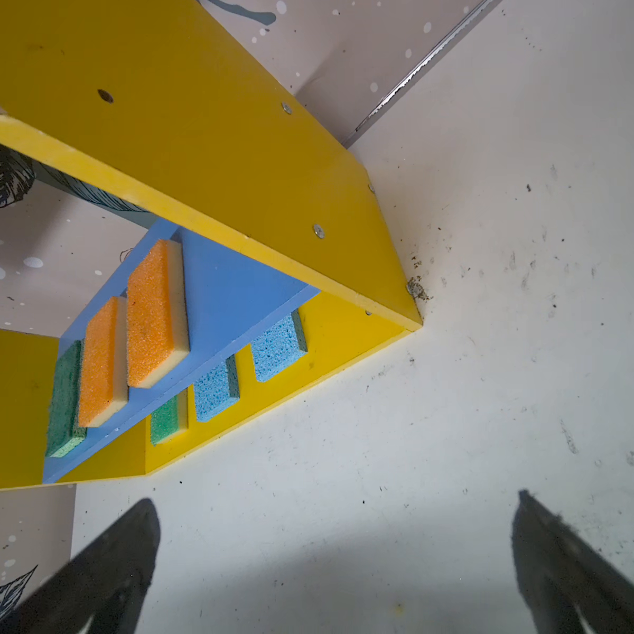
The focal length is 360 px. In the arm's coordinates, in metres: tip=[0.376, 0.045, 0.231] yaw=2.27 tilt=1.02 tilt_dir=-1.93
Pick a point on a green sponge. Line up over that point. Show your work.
Green sponge: pixel (65, 434)
Spot straight below the gripper: (523, 478)
Offset right in the image ≈ -0.427 m
Offset up in the image ≈ 0.039 m
Image right, in the arm's axes = (cos(yaw), sin(yaw)) = (cos(2.27), sin(2.27)) = (-0.644, 0.765)
Image up, in the arm's axes = (-sin(yaw), cos(yaw)) = (-0.765, -0.644)
Move = offset right × image right + offset up × image up = -0.427 × (-0.644, 0.765) + 0.039 × (-0.765, -0.644) = (0.245, -0.352) m
Goal = tip + move = (0.376, 0.045) + (0.245, -0.352) = (0.621, -0.307) m
Length of the move = √(0.245² + (-0.352)²) = 0.429 m
Already lined up (within 0.02 m)? 0.429 ≥ 0.02, so no
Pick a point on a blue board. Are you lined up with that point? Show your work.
Blue board: pixel (241, 296)
Spot straight below the gripper: (523, 478)
Offset right in the image ≈ -0.142 m
Offset up in the image ≈ 0.121 m
Image right, in the arm's axes = (cos(yaw), sin(yaw)) = (cos(2.27), sin(2.27)) = (-0.644, 0.765)
Image up, in the arm's axes = (-sin(yaw), cos(yaw)) = (-0.765, -0.644)
Move = offset right × image right + offset up × image up = -0.142 × (-0.644, 0.765) + 0.121 × (-0.765, -0.644) = (-0.001, -0.187) m
Goal = tip + move = (0.376, 0.045) + (-0.001, -0.187) = (0.375, -0.142) m
Length of the move = √((-0.001)² + (-0.187)²) = 0.187 m
Lined up (within 0.02 m)? 0.187 ≥ 0.02, so no
